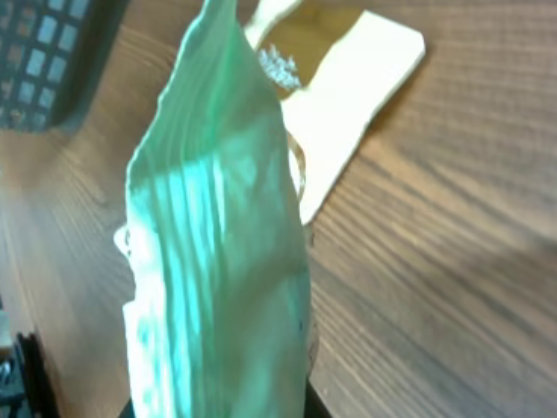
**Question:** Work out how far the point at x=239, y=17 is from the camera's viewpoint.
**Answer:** That's 0.362 meters.

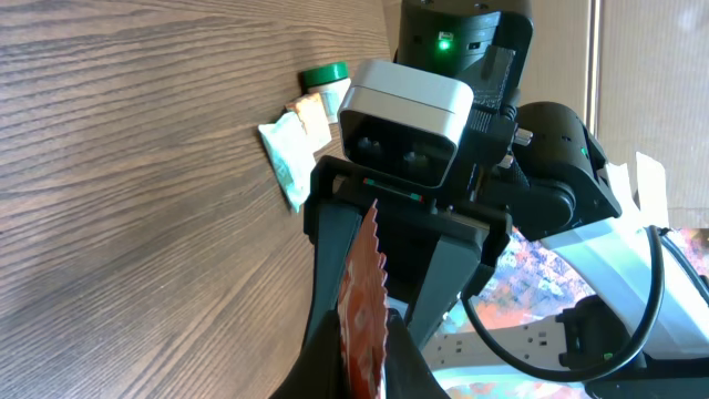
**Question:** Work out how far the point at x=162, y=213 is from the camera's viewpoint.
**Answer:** That's 0.324 meters.

